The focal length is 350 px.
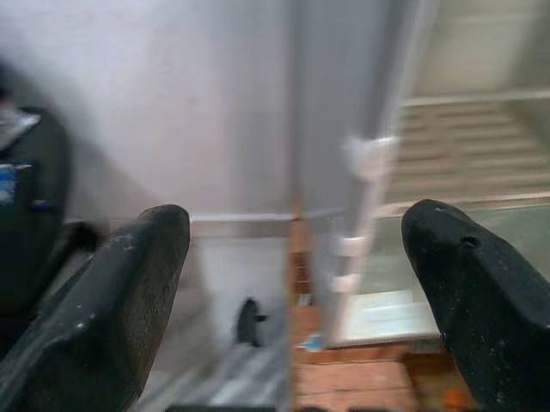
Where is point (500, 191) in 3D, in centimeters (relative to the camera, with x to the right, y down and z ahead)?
(31.8, -2.0, 49.6)

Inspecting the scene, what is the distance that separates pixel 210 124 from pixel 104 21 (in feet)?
0.922

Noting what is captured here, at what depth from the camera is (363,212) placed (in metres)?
0.372

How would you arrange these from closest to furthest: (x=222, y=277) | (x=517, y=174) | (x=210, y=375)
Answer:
(x=517, y=174) → (x=210, y=375) → (x=222, y=277)

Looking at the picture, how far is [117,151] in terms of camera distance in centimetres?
85.1

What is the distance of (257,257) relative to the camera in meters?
1.005

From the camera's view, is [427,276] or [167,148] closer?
[427,276]

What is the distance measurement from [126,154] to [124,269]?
2.865 feet

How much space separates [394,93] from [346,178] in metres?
0.104

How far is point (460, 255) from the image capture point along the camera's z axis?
7.3 cm

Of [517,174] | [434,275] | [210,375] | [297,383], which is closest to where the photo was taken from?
[434,275]

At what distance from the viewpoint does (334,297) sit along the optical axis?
0.498 m

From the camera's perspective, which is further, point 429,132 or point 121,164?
point 121,164

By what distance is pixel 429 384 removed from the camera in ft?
2.516

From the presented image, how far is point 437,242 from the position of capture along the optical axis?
81 millimetres

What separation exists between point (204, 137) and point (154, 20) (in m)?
0.268

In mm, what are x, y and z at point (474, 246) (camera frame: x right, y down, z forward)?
(41, 8, 72)

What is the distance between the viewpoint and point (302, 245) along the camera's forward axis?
0.805m

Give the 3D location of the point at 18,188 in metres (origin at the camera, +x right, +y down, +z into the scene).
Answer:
(-0.380, -0.025, 0.515)

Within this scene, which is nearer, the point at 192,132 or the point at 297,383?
the point at 297,383

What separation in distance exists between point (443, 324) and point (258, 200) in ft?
2.884

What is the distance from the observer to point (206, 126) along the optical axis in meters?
0.816

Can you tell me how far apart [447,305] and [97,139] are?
0.904 meters
